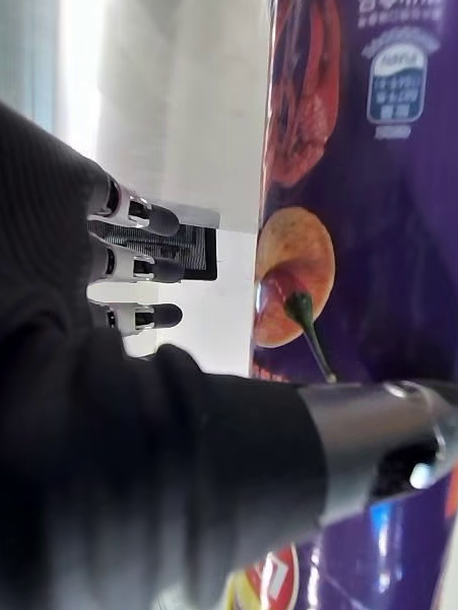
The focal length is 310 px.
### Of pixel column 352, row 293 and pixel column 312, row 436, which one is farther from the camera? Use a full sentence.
Out of pixel column 312, row 436 and pixel column 352, row 293, the one further from the camera is pixel column 352, row 293.

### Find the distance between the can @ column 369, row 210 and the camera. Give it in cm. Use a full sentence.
The estimated depth of the can @ column 369, row 210 from the camera is 8.3 cm.

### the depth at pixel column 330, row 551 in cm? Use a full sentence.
As far as I can tell, pixel column 330, row 551 is 8.7 cm from the camera.

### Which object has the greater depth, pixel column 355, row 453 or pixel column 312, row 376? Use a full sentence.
Depth comparison of pixel column 355, row 453 and pixel column 312, row 376: the farther is pixel column 312, row 376.

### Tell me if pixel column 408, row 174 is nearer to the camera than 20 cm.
yep

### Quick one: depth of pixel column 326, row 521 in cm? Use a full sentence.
Relative to the camera, pixel column 326, row 521 sits at a depth of 6.0 cm.

